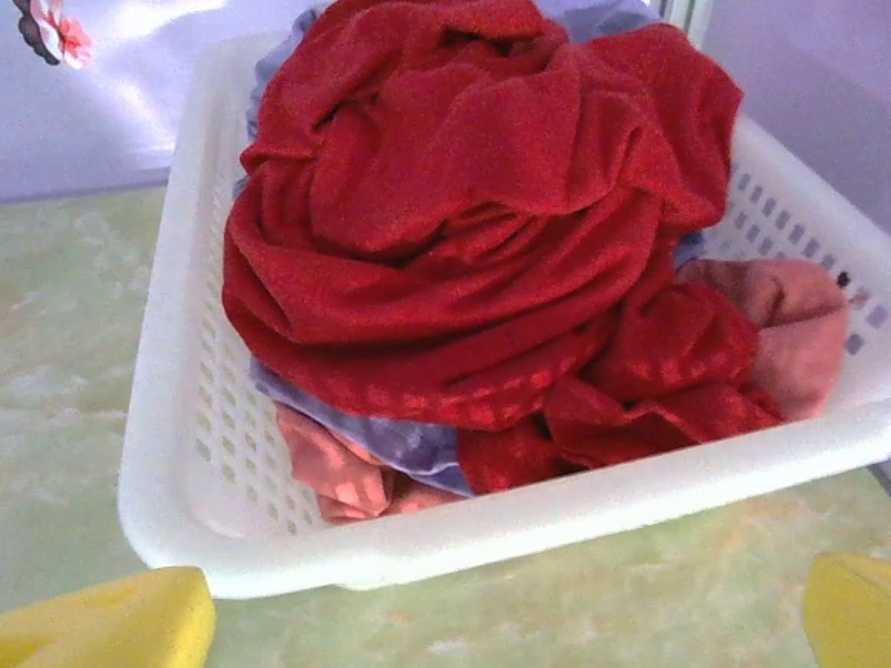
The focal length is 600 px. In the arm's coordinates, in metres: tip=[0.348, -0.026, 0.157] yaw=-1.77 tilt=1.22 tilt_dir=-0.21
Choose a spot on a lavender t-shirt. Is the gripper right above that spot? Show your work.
Lavender t-shirt: pixel (392, 447)
Where the gripper would land: below the picture
Gap right in the picture ≈ -0.041 m
Gap up in the picture ≈ 0.097 m
Picture right, in the arm's axes = (cos(yaw), sin(yaw)) = (cos(-1.77), sin(-1.77)) = (-0.198, -0.980)
Picture up, in the arm's axes = (-sin(yaw), cos(yaw)) = (0.980, -0.198)
Move = gap right × picture right + gap up × picture up = -0.041 × (-0.198, -0.980) + 0.097 × (0.980, -0.198) = (0.103, 0.021) m
Target = tip + move = (0.348, -0.026) + (0.103, 0.021) = (0.451, -0.005) m
Length of the move = √(0.103² + 0.021²) = 0.105 m
Lined up (within 0.02 m)? 0.105 ≥ 0.02, so no
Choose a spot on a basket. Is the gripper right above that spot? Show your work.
Basket: pixel (166, 447)
Where the gripper would land: below the picture
Gap right in the picture ≈ -0.089 m
Gap up in the picture ≈ 0.056 m
Picture right, in the arm's axes = (cos(yaw), sin(yaw)) = (cos(-1.77), sin(-1.77)) = (-0.198, -0.980)
Picture up, in the arm's axes = (-sin(yaw), cos(yaw)) = (0.980, -0.198)
Move = gap right × picture right + gap up × picture up = -0.089 × (-0.198, -0.980) + 0.056 × (0.980, -0.198) = (0.073, 0.076) m
Target = tip + move = (0.348, -0.026) + (0.073, 0.076) = (0.421, 0.050) m
Length of the move = √(0.073² + 0.076²) = 0.105 m
Lined up (within 0.02 m)? 0.105 ≥ 0.02, so no
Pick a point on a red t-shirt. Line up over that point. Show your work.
Red t-shirt: pixel (478, 215)
Where the gripper would land: below the picture
Gap right in the picture ≈ -0.007 m
Gap up in the picture ≈ 0.146 m
Picture right, in the arm's axes = (cos(yaw), sin(yaw)) = (cos(-1.77), sin(-1.77)) = (-0.198, -0.980)
Picture up, in the arm's axes = (-sin(yaw), cos(yaw)) = (0.980, -0.198)
Move = gap right × picture right + gap up × picture up = -0.007 × (-0.198, -0.980) + 0.146 × (0.980, -0.198) = (0.144, -0.022) m
Target = tip + move = (0.348, -0.026) + (0.144, -0.022) = (0.492, -0.048) m
Length of the move = √(0.144² + (-0.022)²) = 0.146 m
Lined up already (within 0.02 m)? 0.146 ≥ 0.02, so no
